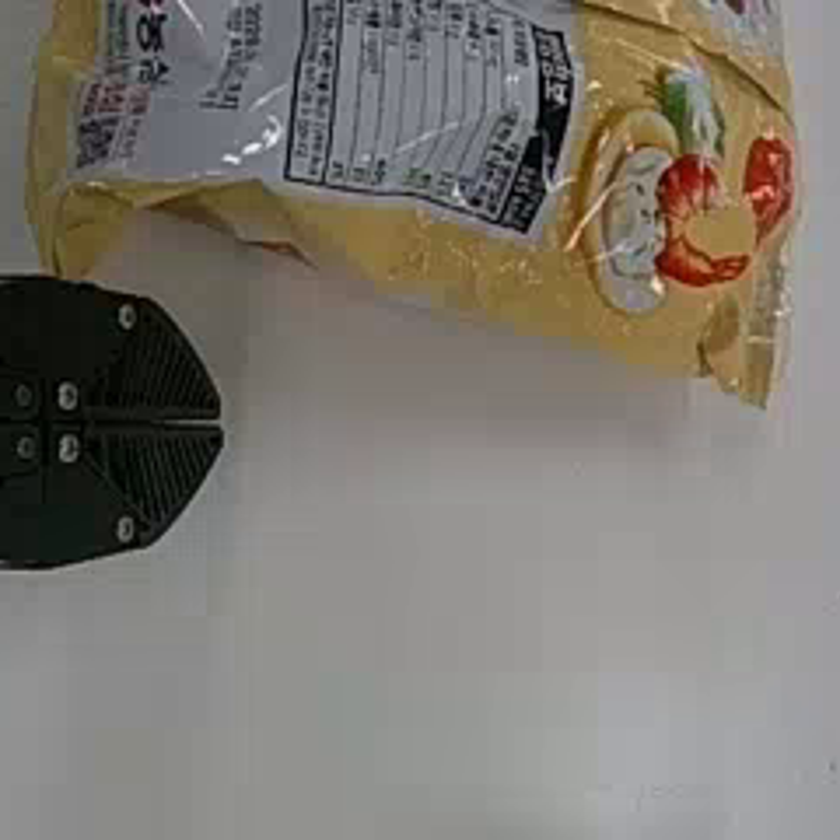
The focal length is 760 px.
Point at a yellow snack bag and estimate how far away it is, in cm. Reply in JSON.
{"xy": [519, 155], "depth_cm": 18.4}
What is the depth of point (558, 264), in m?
0.196
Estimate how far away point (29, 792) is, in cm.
17.7
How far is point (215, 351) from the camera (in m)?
0.210
